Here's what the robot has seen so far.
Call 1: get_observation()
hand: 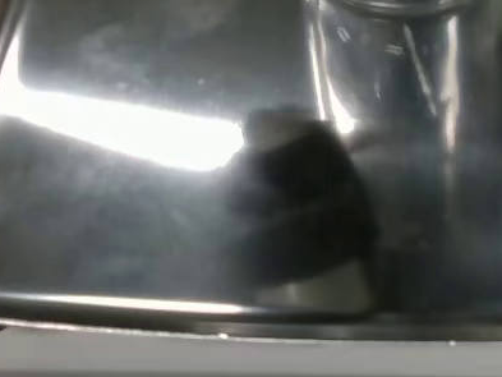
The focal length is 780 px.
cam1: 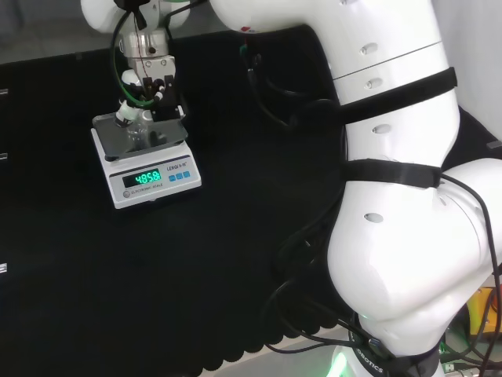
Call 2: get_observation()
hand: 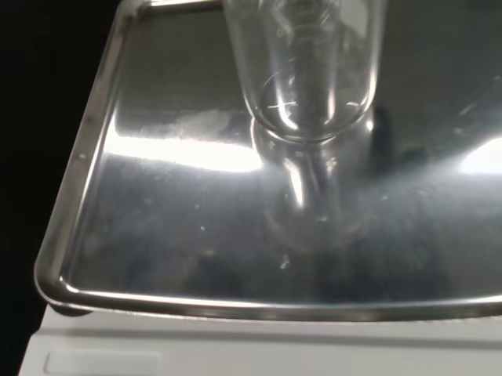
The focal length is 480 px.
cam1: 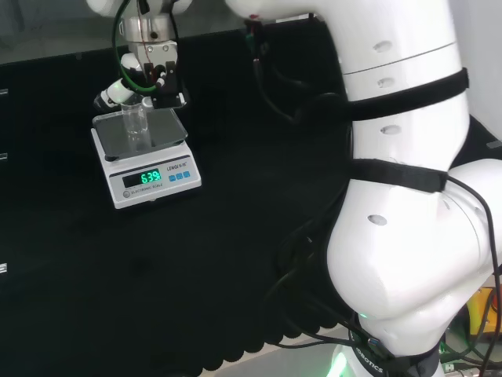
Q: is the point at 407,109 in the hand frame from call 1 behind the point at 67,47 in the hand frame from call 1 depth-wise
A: nope
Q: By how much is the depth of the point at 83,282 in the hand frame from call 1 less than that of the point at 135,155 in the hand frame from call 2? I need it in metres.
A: 0.06 m
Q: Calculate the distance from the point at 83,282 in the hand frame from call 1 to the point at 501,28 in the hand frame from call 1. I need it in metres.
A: 0.09 m
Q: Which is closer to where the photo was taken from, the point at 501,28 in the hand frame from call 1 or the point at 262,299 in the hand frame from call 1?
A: the point at 262,299 in the hand frame from call 1
